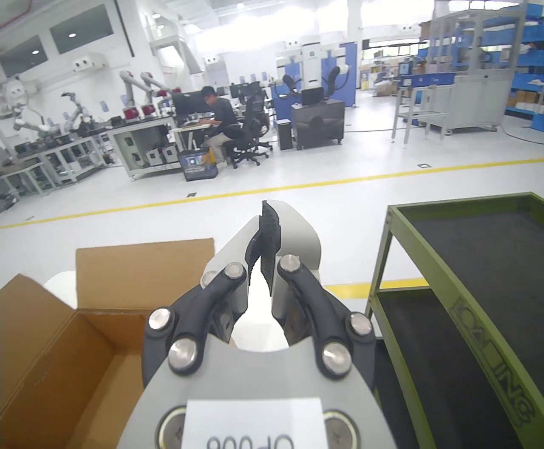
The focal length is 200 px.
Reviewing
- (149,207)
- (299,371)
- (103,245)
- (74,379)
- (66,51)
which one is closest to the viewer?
(299,371)

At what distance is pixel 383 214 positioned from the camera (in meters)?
1.633

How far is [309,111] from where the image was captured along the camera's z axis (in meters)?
2.973

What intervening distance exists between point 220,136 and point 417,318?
299.7 centimetres

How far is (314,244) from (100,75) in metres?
6.365

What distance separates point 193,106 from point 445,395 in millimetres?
3713

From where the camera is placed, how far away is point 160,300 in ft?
1.098

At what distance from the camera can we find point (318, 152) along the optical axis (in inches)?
118.51

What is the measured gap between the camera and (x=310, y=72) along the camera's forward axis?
2920 mm

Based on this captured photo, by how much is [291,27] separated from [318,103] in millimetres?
3175

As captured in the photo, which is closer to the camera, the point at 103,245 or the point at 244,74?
the point at 103,245

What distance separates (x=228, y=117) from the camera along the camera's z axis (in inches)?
111.46

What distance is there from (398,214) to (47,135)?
19.198ft

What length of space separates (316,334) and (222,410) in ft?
0.109

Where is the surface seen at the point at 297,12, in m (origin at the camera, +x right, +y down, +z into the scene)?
(0.871, -4.886, 4.353)

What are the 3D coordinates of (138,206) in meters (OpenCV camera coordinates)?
(-1.425, -0.174, 2.362)

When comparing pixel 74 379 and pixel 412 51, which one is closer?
pixel 74 379

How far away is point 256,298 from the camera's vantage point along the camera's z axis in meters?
0.512

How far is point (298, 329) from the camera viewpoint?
0.080m

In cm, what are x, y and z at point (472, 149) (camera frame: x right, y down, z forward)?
(272.8, -92.8, 235.6)

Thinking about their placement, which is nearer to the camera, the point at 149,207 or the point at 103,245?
the point at 103,245

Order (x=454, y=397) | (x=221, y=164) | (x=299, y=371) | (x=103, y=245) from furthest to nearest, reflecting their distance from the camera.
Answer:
(x=221, y=164), (x=103, y=245), (x=454, y=397), (x=299, y=371)

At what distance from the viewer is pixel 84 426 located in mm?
328
